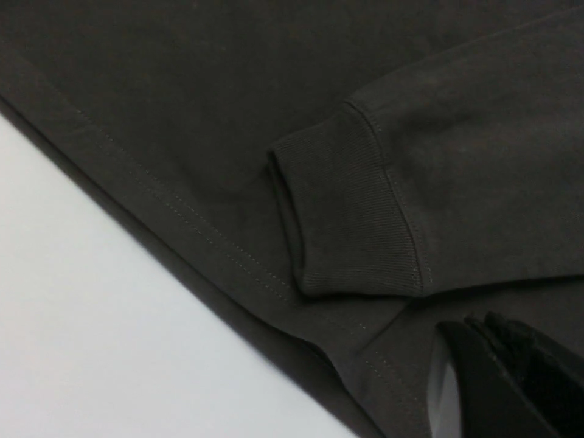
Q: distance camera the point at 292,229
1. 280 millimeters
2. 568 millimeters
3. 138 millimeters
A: 1.
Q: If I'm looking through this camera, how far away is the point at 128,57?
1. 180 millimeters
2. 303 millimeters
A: 2.
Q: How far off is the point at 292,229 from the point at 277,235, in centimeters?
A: 0.8 centimeters
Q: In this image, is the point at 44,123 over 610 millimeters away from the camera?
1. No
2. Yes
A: 1.
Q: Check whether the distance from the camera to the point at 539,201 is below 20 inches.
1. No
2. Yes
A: 2.
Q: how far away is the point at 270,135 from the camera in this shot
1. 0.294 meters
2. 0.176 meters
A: 1.
